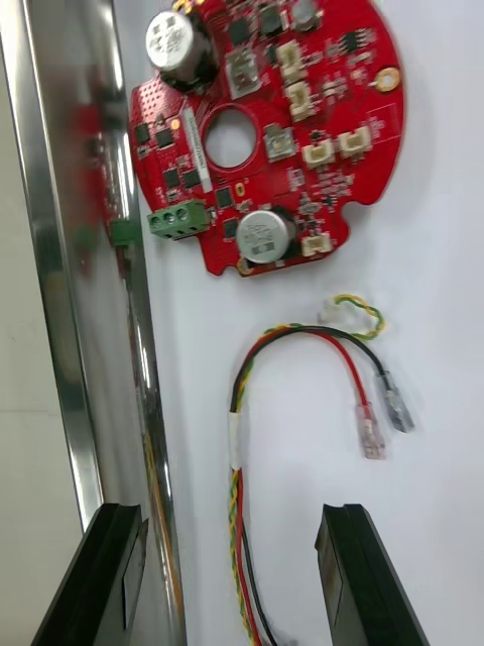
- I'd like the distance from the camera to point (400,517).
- Approximately 15.5 centimeters.
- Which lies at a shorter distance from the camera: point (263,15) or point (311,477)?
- Point (263,15).
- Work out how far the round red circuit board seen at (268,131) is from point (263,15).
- Approximately 3.2 centimeters.
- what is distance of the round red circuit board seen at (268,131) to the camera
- Approximately 12.5 centimeters.
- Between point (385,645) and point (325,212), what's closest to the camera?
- Point (385,645).
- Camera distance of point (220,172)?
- Approximately 13.5 centimeters.
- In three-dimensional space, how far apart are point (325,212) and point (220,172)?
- Approximately 3.8 centimeters.
